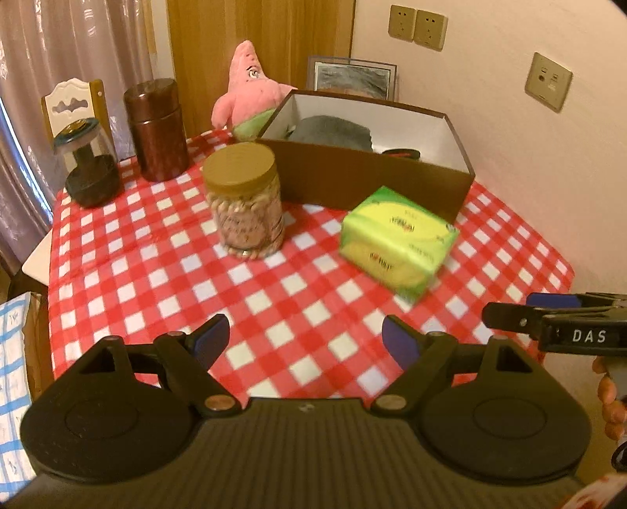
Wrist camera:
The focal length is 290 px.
Prompt: i need the depth for the pink star plush @ (251, 89)
(in inches)
Response: 21.3 in

Prompt: which one is more distant the brown open box @ (372, 175) or the tan lid @ (240, 166)
Response: the brown open box

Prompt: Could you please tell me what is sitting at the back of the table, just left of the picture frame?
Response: A pink plush toy

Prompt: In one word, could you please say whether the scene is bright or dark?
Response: Bright

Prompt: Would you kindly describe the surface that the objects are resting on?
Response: They are on a table covered with a red and white checkered tablecloth.

Prompt: Not the pixel distance, the real one: how far is the green tissue pack @ (395, 239) from the pink star plush @ (251, 89)? (in inches)
Response: 17.3 in

